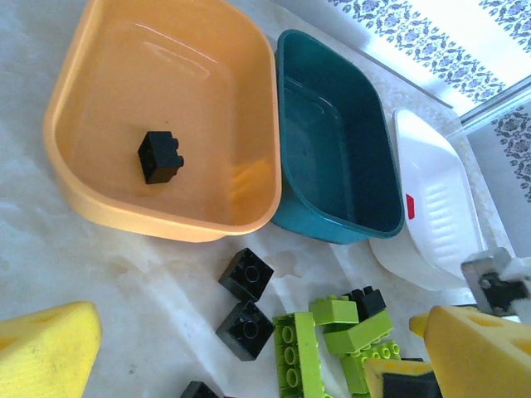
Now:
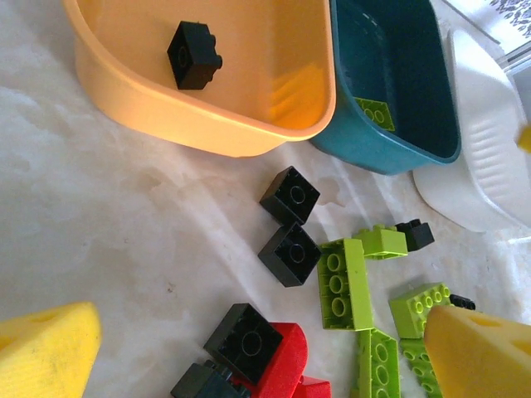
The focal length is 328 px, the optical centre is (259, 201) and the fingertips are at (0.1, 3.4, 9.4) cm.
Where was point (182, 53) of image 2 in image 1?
[149, 155]
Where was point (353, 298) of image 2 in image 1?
[302, 370]
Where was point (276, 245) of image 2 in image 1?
[230, 324]
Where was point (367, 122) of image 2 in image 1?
[310, 208]
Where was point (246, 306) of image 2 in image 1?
[200, 384]
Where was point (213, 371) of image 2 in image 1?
out of view
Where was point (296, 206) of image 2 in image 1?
[250, 284]
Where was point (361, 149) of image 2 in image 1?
[312, 227]
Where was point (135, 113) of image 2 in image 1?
[102, 217]
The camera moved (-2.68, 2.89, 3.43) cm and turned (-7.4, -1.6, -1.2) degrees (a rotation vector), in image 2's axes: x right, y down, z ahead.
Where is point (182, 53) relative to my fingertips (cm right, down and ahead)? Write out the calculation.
Same point in image 1: (149, 155)
Lens distortion: small
Without the rotation = (149, 155) rotated by (7.4, 1.6, 1.2) degrees = (158, 109)
Disparity in y = 109 - 53 = 56 px
Pixels from centre = 109 - 201 = -92 px
Depth = (focal length × move down - pixels from centre × move ahead) / disparity = (328 × 2.89 - (-92) × 3.43) / 56 = (947.92 - (-315.56)) / 56 = 1263.48 / 56 = 22.6 cm
Right of the camera ≈ -5.4 cm
Down from the camera ≈ -10.3 cm
Offset = (right, down, depth) - fingertips = (-5.4, -10.3, 22.6) - (0.1, 3.4, 9.4) = (-5.5, -13.7, 13.2) cm
Between the fingers? no
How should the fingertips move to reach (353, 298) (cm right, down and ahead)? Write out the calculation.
Same point in image 1: (302, 370)
Lens distortion: small
Without the rotation = (302, 370) rotated by (7.4, 1.6, 1.2) degrees = (306, 321)
Disparity in x = 306 - 353 = -47 px
Pixels from centre = 306 - 259 = 47 px
Depth = (focal length × move right - pixels from centre × move ahead) / disparity = (328 × (-2.68) - 47 × 3.43) / (-47) = (-879.04 - 161.21) / (-47) = -1040.25 / (-47) = 22.1 cm
Right of the camera = (x - centre x) × depth / focal length = (353 - 259) × 22.1 / 328 = 6.3 cm
Down from the camera = (y - centre y) × depth / focal length = (298 - 201) × 22.1 / 328 = 6.5 cm
Offset = (right, down, depth) - fingertips = (6.3, 6.5, 22.1) - (0.1, 3.4, 9.4) = (6.2, 3.1, 12.7) cm
Between the fingers? no
